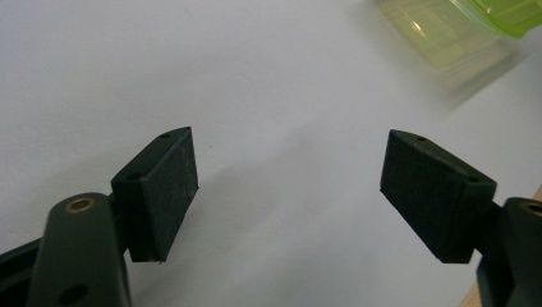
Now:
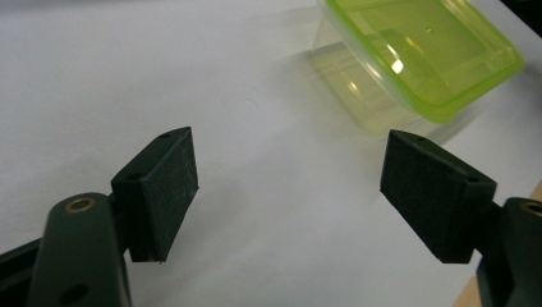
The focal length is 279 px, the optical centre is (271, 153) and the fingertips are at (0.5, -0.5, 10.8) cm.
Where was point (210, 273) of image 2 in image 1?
[213, 267]
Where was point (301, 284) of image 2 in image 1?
[305, 276]
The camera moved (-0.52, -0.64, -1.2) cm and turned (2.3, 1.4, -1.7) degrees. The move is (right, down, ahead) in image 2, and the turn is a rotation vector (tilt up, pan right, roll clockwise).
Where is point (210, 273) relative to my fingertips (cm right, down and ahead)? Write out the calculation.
Match in image 1: (213, 267)
Lens distortion: small
Corrected for the turn = (213, 267) rotated by (-2.3, -1.4, 1.7) degrees = (201, 279)
Disparity in x = 201 - 210 = -9 px, too small to triangulate
Depth by eye: about 12.1 cm
Right of the camera = (x - centre x) * depth / focal length = (210 - 271) * 12.1 / 279 = -2.6 cm
Down from the camera = (y - centre y) * depth / focal length = (273 - 153) * 12.1 / 279 = 5.2 cm
Offset = (right, down, depth) - fingertips = (-2.6, 5.2, 12.1) - (0.5, -0.5, 10.8) = (-3.1, 5.7, 1.3) cm
Between the fingers? no
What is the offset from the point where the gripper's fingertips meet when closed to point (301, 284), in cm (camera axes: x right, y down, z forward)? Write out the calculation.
Match in image 1: (305, 276)
Lens distortion: small
Corrected for the turn = (305, 276) rotated by (-2.3, -1.4, 1.7) degrees = (295, 290)
Disparity in x = 295 - 301 = -6 px, too small to triangulate
Depth by eye: about 13.2 cm
Right of the camera = (x - centre x) * depth / focal length = (301 - 271) * 13.2 / 279 = 1.4 cm
Down from the camera = (y - centre y) * depth / focal length = (284 - 153) * 13.2 / 279 = 6.2 cm
Offset = (right, down, depth) - fingertips = (1.4, 6.2, 13.2) - (0.5, -0.5, 10.8) = (0.9, 6.7, 2.4) cm
Between the fingers? no
